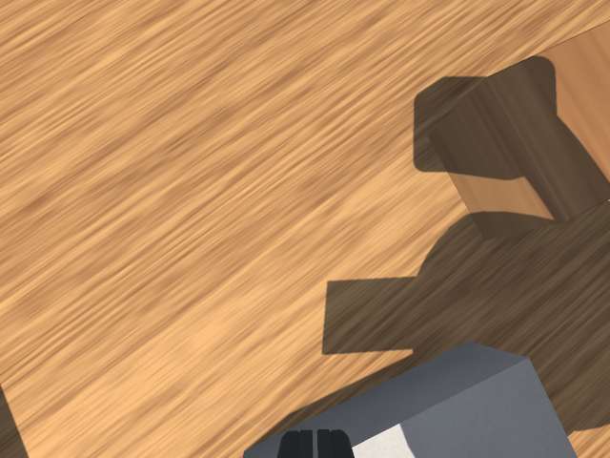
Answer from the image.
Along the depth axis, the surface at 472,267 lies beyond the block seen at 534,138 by 4.0cm.
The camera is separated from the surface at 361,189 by 15.3cm.
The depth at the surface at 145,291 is 14.2cm.
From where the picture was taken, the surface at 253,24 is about 15.9cm away.
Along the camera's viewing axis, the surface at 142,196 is 14.7cm out.
